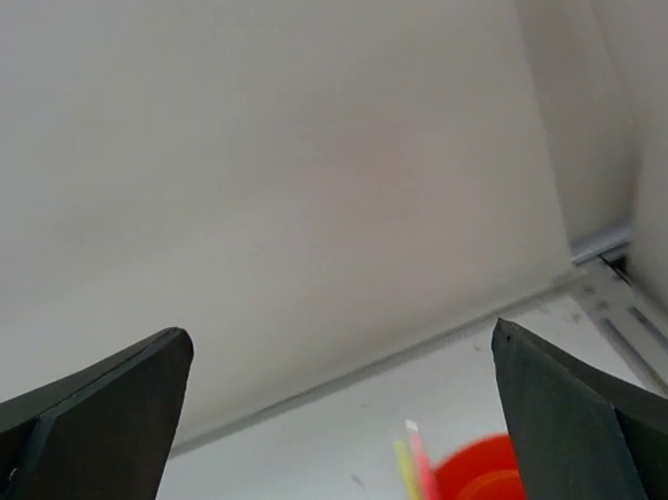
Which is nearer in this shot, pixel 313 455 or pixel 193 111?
pixel 193 111

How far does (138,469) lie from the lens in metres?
0.115

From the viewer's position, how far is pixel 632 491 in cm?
7.1

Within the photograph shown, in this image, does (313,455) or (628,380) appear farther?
(313,455)

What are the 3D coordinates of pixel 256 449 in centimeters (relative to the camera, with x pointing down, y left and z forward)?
(20.8, 8.0, 54.7)

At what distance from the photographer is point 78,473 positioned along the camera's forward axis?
91mm

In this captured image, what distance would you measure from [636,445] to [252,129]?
41.9 cm

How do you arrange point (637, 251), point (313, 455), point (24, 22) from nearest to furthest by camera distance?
point (24, 22)
point (313, 455)
point (637, 251)

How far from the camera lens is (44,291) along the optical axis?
514 mm

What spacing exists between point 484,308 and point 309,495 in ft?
0.875

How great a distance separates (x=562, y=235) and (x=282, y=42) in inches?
13.33

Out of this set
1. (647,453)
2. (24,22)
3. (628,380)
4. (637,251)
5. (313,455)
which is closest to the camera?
(647,453)

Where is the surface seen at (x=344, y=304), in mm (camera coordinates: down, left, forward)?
(58, -11, 560)

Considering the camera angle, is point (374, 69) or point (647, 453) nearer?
point (647, 453)

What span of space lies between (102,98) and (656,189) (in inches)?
19.65

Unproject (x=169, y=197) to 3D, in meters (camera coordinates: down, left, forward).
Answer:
(-0.046, 0.145, 0.477)

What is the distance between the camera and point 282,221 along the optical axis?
1.645 feet

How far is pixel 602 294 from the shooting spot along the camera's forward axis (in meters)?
0.530

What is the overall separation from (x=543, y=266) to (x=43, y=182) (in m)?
0.488

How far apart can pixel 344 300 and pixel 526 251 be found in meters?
0.199

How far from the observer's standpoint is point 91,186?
0.465 m

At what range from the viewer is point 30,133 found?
437mm

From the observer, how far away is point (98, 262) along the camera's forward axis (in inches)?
19.82
